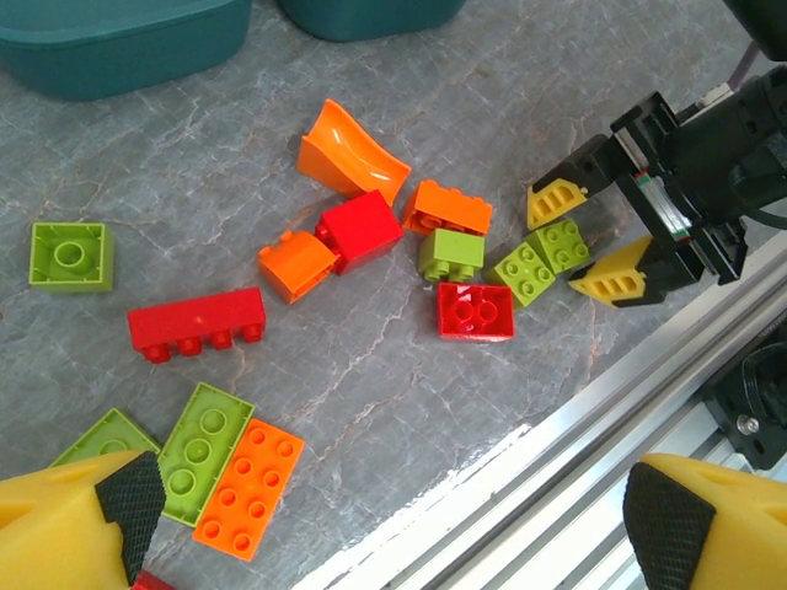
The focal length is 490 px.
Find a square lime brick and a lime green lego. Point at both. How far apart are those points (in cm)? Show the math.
Square lime brick: at (451, 255), depth ≈ 28.4 cm
Lime green lego: at (71, 255), depth ≈ 24.3 cm
Gap across the image ≈ 19.8 cm
Depth gap = 28.4 - 24.3 = 4.1 cm
Distance = √(gap across the image² + depth gap²) = √(19.8² + 4.1²) = 20.2 cm
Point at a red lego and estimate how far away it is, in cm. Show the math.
Position in the image: (181, 326)
Opposite edges: (132, 339), (265, 312)
Size in the image = √((265 - 132)² + (339 - 312)²) = 136 px
Real size ≈ 6.3 cm
Depth = focal length × real size / size in the image = 490 × 6.3 / 136 = 22.7 cm
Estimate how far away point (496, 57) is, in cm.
37.0
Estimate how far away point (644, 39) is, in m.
0.420
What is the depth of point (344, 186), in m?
0.297
